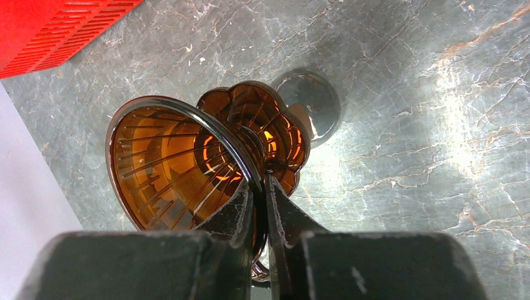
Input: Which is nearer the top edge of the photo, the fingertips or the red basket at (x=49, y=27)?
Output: the red basket at (x=49, y=27)
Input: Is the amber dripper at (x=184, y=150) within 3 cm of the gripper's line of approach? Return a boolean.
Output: false
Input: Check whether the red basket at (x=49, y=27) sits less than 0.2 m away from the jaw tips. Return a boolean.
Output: false
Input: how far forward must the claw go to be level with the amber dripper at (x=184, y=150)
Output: 35 mm
